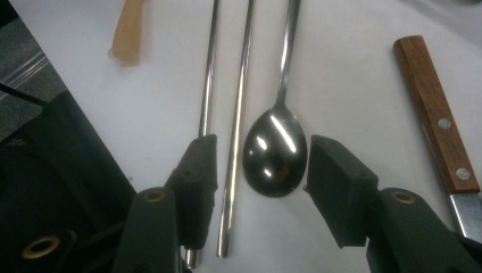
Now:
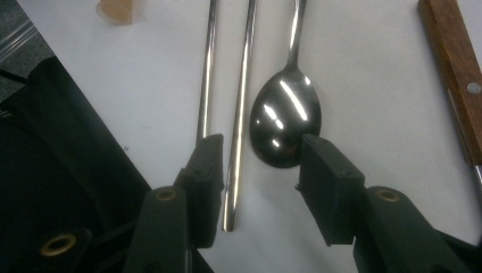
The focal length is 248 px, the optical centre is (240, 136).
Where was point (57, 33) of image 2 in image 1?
[72, 73]
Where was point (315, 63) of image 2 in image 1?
[303, 99]
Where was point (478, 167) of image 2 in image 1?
[452, 197]
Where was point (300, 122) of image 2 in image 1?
[289, 153]
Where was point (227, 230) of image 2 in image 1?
[222, 256]
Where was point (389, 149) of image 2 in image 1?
hidden
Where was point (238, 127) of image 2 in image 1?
[233, 159]
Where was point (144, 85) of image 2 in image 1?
[149, 120]
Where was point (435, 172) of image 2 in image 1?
hidden
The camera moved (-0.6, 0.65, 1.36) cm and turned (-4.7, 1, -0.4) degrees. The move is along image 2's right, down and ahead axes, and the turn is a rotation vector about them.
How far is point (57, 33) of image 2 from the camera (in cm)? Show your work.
In image 1: (72, 73)
Lens distortion: small
With the camera's turn undone = (72, 73) rotated by (4.7, -1, 0.4) degrees = (62, 49)
Disparity in y = 49 - 33 = 16 px
Pixels from centre = 49 - 136 = -87 px
Depth = (focal length * move down - pixels from centre * move ahead) / disparity = (248 * 0.65 - (-87) * 1.36) / 16 = (161.2 - (-118.32)) / 16 = 279.52 / 16 = 17.5 cm
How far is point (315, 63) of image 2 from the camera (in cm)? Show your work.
In image 1: (303, 99)
Lens distortion: small
With the camera's turn undone = (303, 99) rotated by (4.7, -1, 0.4) degrees = (300, 79)
Disparity in y = 79 - 63 = 16 px
Pixels from centre = 79 - 136 = -57 px
Depth = (focal length * move down - pixels from centre * move ahead) / disparity = (248 * 0.65 - (-57) * 1.36) / 16 = (161.2 - (-77.52)) / 16 = 238.72 / 16 = 14.9 cm
